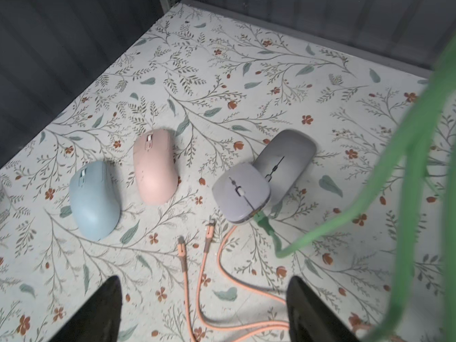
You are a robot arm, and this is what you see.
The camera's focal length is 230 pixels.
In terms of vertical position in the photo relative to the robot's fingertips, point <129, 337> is further down.
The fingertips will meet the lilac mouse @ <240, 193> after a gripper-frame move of 1.5 inches to the right, 2.6 inches down and 6.4 inches forward.
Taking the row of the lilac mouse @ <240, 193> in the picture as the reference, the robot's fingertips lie below it.
